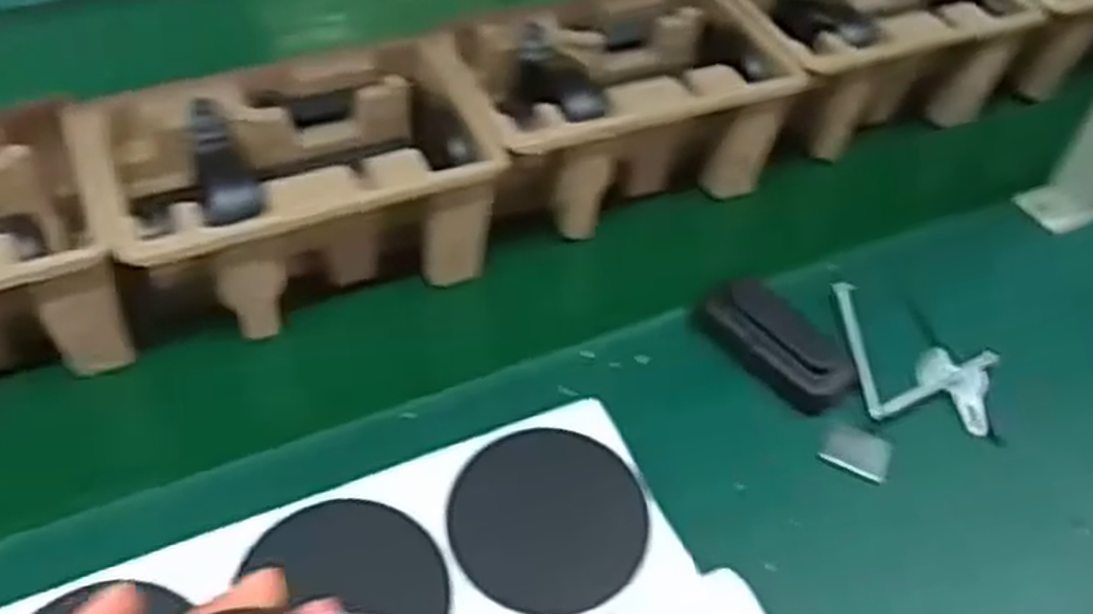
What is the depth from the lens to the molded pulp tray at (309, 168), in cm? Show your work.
Opposite edges: (108, 244), (499, 141)
Real size across the line of sight ≈ 25.9 cm
Size in the image = √((499 − 108)² + (244 − 141)²) = 404 px
Focal length ≈ 1000 px
Distance = focal length × real size ÷ size in the image = 1000 × 25.9 ÷ 404 = 64.1 cm
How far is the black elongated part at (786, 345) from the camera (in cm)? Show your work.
Opposite edges: (711, 289), (842, 396)
Real size across the line of sight ≈ 10.6 cm
Size in the image = √((842 − 711)² + (396 − 289)²) = 169 px
Distance = focal length × real size ÷ size in the image = 1000 × 10.6 ÷ 169 = 62.7 cm
